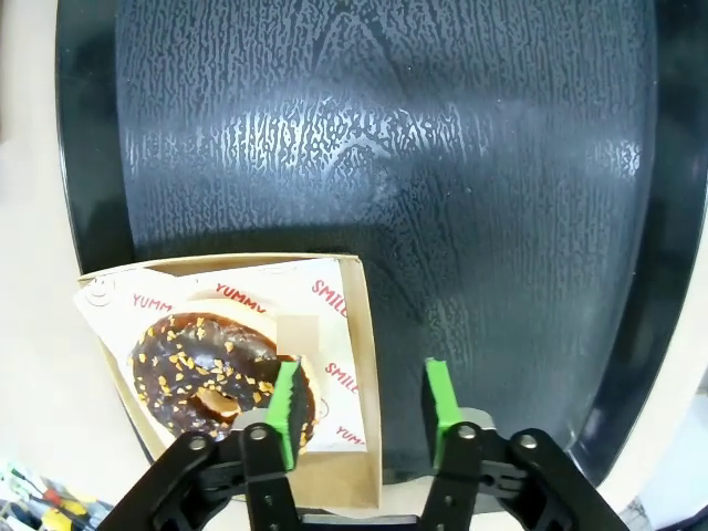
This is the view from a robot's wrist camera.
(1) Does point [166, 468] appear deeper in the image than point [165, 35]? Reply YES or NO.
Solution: NO
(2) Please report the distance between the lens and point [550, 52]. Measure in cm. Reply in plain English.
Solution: Point [550, 52] has a depth from the camera of 13 cm.
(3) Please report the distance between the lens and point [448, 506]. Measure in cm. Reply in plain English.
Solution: The z-distance from the camera to point [448, 506] is 7 cm.
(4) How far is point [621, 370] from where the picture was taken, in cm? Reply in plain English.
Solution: The range from the camera to point [621, 370] is 18 cm.
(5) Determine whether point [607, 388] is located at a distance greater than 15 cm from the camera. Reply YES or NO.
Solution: YES
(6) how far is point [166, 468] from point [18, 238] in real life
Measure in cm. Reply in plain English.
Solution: The real-world distance between point [18, 238] and point [166, 468] is approximately 21 cm.
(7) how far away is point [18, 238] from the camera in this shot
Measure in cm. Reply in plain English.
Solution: In this image, the depth of point [18, 238] is roughly 18 cm.
